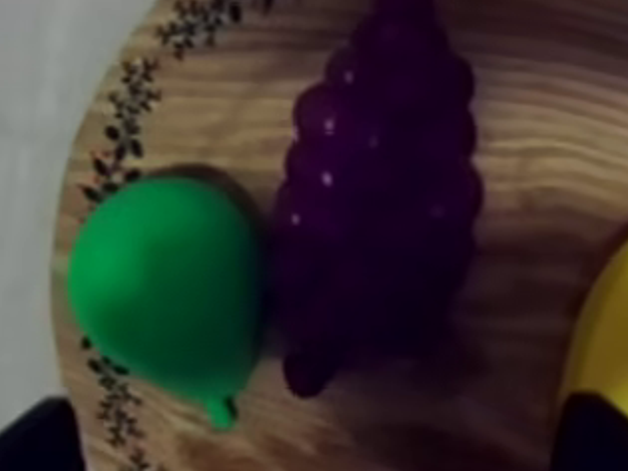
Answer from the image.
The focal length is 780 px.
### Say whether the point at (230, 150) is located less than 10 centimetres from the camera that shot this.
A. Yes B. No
B

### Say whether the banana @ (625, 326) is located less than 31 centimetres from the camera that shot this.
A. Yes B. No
A

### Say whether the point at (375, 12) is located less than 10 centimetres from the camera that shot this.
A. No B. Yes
A

